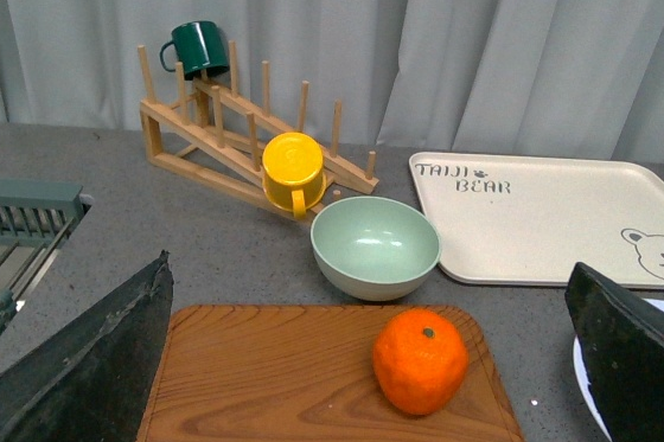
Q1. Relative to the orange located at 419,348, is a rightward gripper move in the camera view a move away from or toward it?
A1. toward

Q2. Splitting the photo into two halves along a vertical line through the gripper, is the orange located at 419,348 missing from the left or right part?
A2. left

